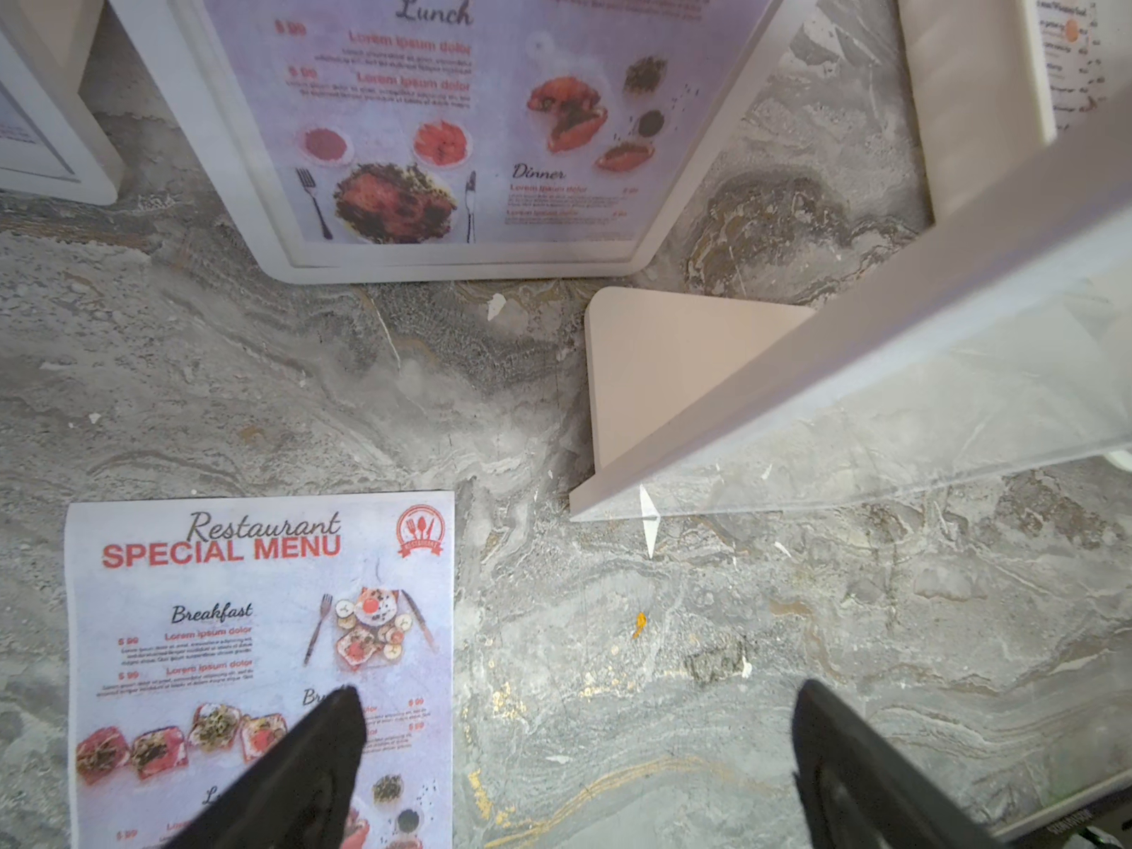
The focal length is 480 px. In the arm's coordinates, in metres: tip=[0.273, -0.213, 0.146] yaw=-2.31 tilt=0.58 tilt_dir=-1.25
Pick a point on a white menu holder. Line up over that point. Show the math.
White menu holder: at (845, 387)
Spot straight below the gripper: (489, 559)
Gap right in the image ~ 0.039 m
Gap up in the image ~ 0.058 m
Image right, in the arm's axes = (cos(yaw), sin(yaw)) = (cos(-2.31), sin(-2.31)) = (-0.674, -0.739)
Image up, in the arm's axes = (-sin(yaw), cos(yaw)) = (0.739, -0.674)
Move = gap right * image right + gap up * image up = 0.039 * (-0.674, -0.739) + 0.058 * (0.739, -0.674) = (0.017, -0.068) m
Target = tip + move = (0.273, -0.213) + (0.017, -0.068) = (0.290, -0.281) m
Length of the move = sqrt(0.017**2 + (-0.068)**2) = 0.070 m
Lined up to begin with (within 0.02 m)? 0.070 >= 0.02, so no
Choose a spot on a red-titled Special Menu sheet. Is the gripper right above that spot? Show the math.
Red-titled Special Menu sheet: at (241, 605)
Spot straight below the gripper: (489, 559)
Gap right in the image ~ -0.099 m
Gap up in the image ~ -0.010 m
Image right, in the arm's axes = (cos(yaw), sin(yaw)) = (cos(-2.31), sin(-2.31)) = (-0.674, -0.739)
Image up, in the arm's axes = (-sin(yaw), cos(yaw)) = (0.739, -0.674)
Move = gap right * image right + gap up * image up = -0.099 * (-0.674, -0.739) + (-0.010) * (0.739, -0.674) = (0.059, 0.080) m
Target = tip + move = (0.273, -0.213) + (0.059, 0.080) = (0.332, -0.133) m
Length of the move = sqrt(0.059**2 + 0.080**2) = 0.099 m
Lined up (within 0.02 m)? 0.099 >= 0.02, so no
